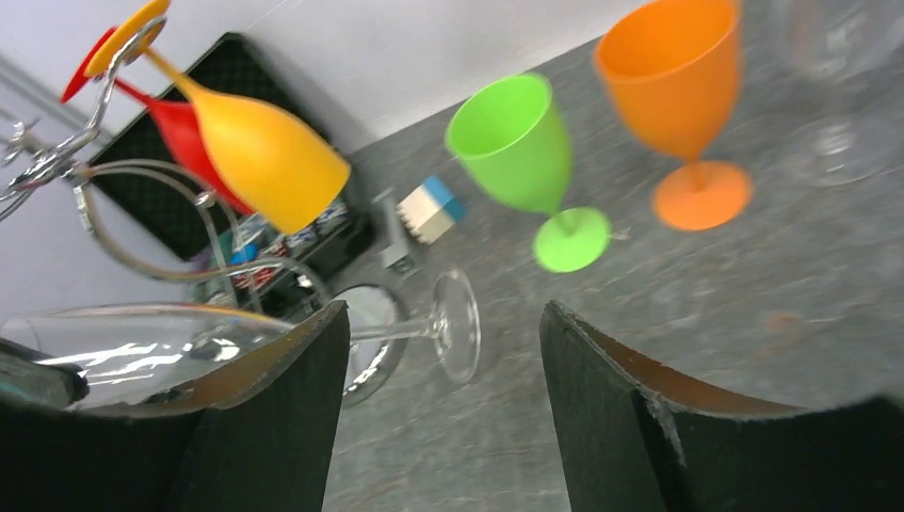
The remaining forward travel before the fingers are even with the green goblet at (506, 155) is 7 inches.
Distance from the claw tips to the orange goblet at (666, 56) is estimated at 11 inches.
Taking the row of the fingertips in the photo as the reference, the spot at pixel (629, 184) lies above it.
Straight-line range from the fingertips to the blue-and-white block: 16 inches.
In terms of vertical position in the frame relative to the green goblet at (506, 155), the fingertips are further down.
